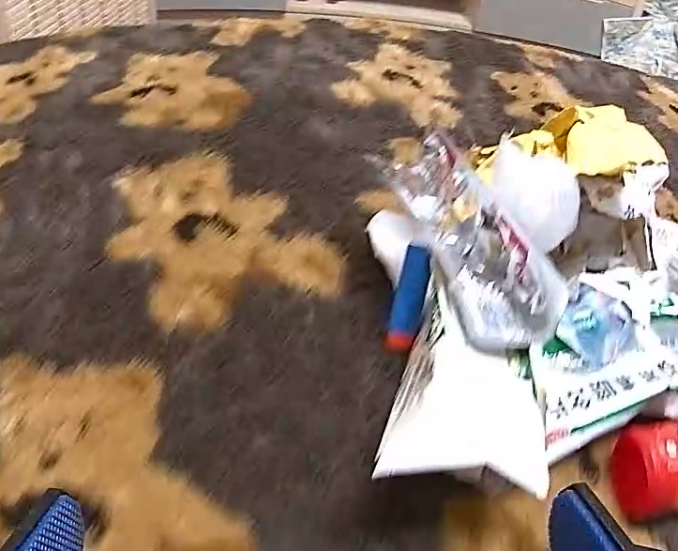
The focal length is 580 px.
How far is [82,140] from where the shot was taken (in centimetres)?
33.1

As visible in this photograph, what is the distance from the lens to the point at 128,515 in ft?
0.566

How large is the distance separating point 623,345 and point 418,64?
1.030ft

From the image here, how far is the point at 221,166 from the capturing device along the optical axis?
0.318 meters

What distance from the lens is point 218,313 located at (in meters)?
0.240

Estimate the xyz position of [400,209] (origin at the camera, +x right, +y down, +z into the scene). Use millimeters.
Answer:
(33, -35, 303)

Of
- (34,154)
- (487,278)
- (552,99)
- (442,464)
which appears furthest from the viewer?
(552,99)

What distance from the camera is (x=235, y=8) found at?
4.632 ft

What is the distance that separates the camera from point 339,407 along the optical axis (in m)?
0.213

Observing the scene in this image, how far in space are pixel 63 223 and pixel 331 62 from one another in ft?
0.823

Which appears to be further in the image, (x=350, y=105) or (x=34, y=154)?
(x=350, y=105)

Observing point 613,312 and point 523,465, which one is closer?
point 523,465

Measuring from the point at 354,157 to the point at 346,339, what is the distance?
0.137m

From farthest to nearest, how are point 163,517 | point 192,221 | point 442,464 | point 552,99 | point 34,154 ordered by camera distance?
1. point 552,99
2. point 34,154
3. point 192,221
4. point 163,517
5. point 442,464

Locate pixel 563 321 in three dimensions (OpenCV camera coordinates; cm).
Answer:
(8.7, 1.6, 21.1)

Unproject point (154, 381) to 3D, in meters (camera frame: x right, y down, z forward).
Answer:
(-0.071, 0.040, 0.212)

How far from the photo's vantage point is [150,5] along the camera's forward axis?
3.280 feet

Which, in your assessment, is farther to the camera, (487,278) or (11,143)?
(11,143)

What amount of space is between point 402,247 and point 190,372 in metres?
0.107

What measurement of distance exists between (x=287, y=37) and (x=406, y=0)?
1.217 metres

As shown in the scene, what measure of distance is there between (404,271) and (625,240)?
0.114 meters

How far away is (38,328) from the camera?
22.5 cm

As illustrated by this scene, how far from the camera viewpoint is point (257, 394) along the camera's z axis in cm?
21.4
